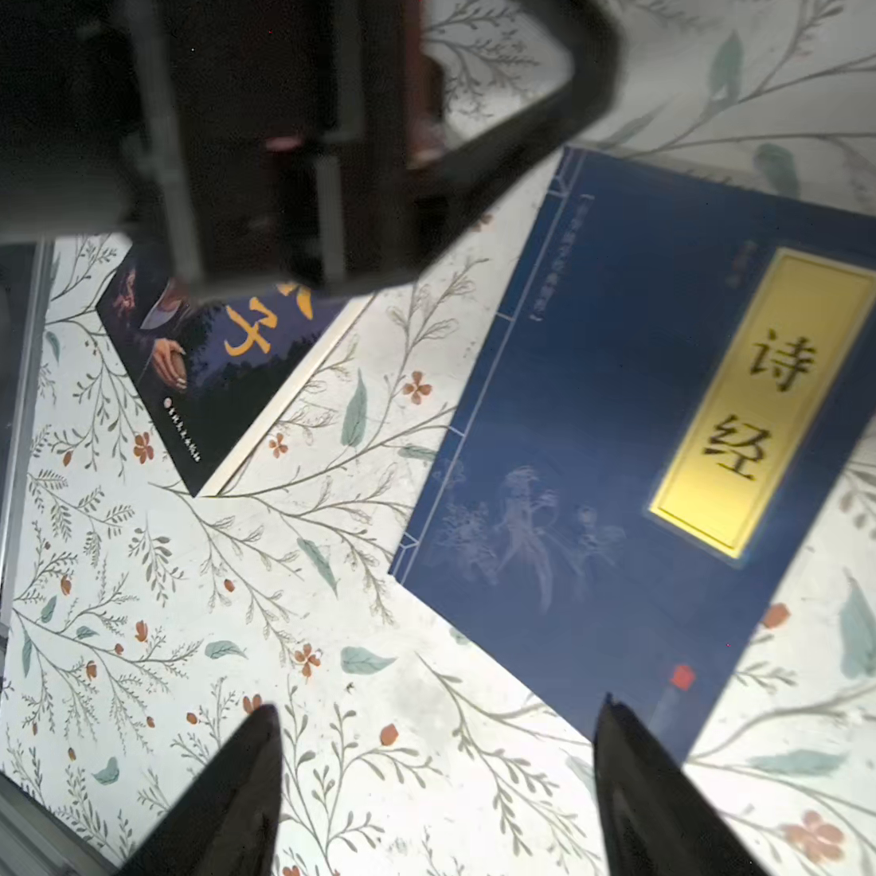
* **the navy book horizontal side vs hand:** Right.
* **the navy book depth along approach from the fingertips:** 4.7 inches.
